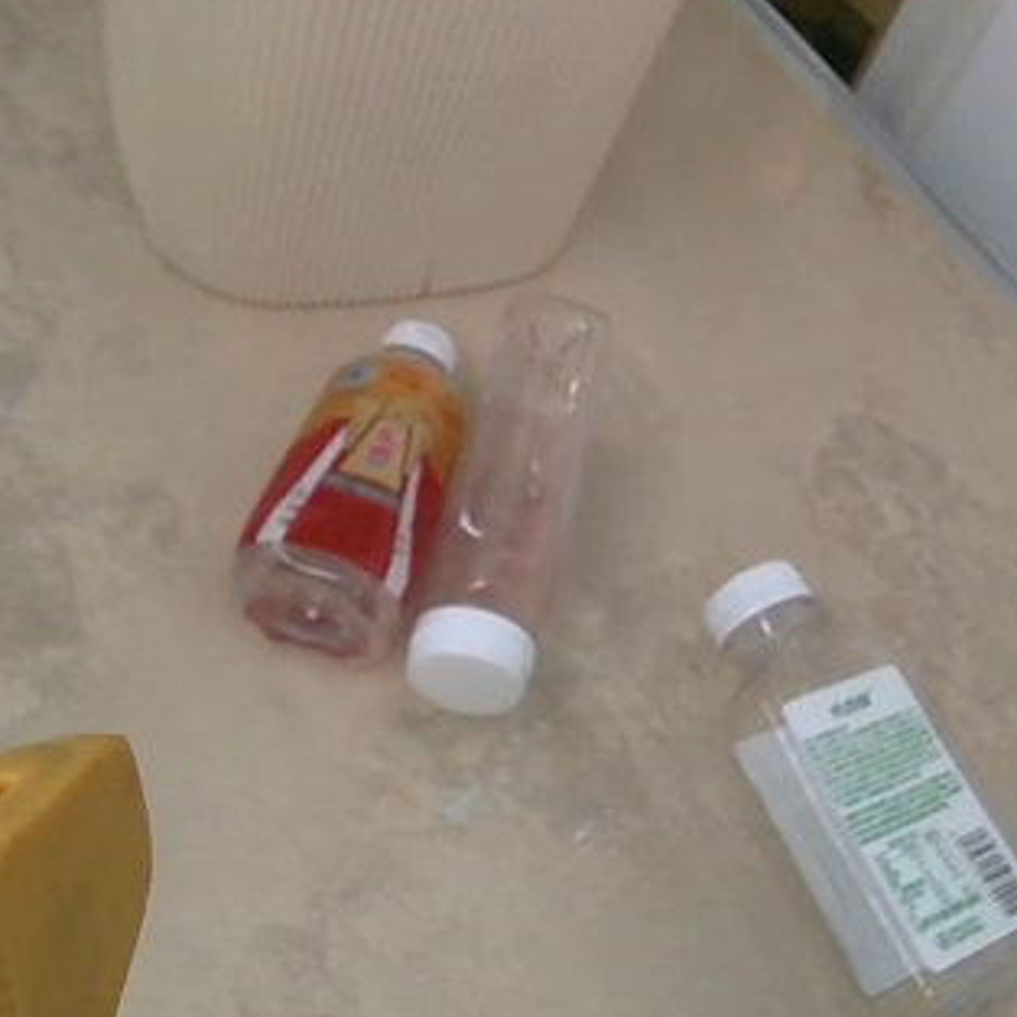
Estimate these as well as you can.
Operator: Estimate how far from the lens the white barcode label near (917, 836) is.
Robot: The white barcode label near (917, 836) sits 16.3 inches from the camera.
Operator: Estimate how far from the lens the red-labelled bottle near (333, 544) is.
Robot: The red-labelled bottle near (333, 544) sits 15.9 inches from the camera.
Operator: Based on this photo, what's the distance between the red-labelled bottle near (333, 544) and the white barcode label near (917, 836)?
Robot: Straight-line distance, the red-labelled bottle near (333, 544) to the white barcode label near (917, 836): 8.3 inches.
